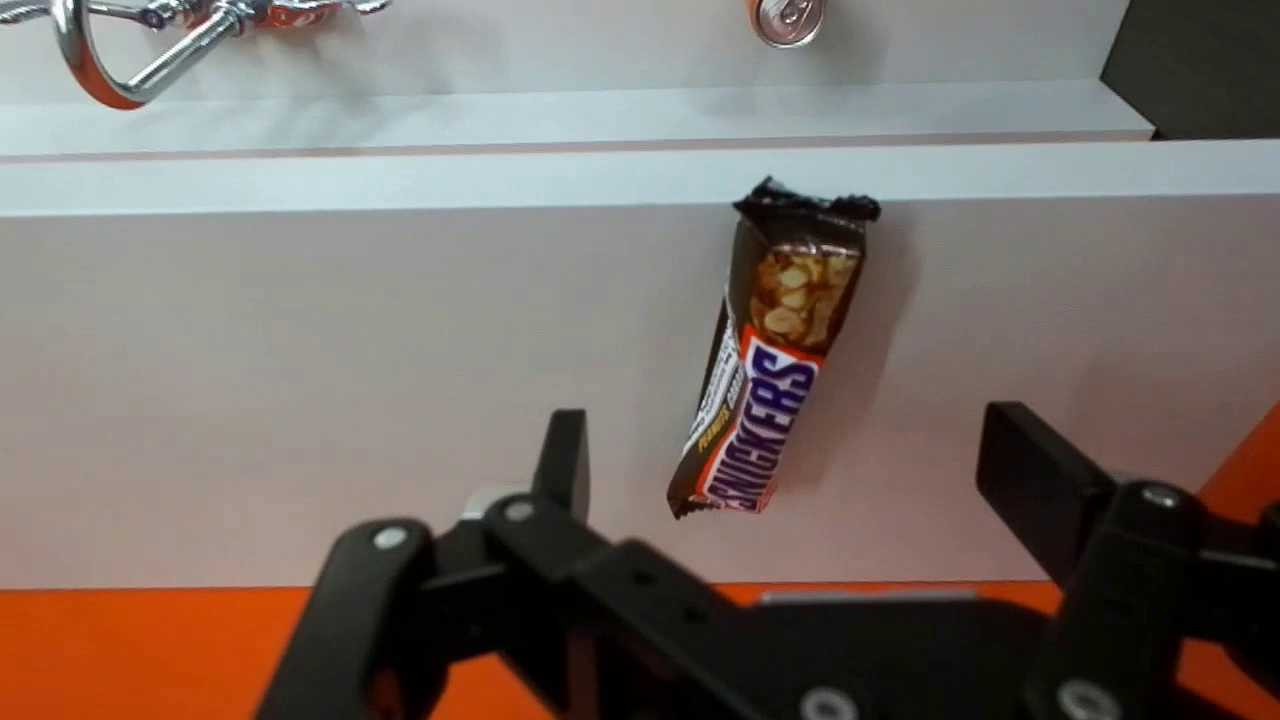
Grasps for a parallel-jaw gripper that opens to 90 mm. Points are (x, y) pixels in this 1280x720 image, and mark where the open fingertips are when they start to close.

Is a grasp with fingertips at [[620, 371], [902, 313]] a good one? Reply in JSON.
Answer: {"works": true}

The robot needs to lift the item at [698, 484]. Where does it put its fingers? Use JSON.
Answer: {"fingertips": [[669, 350], [826, 371]]}

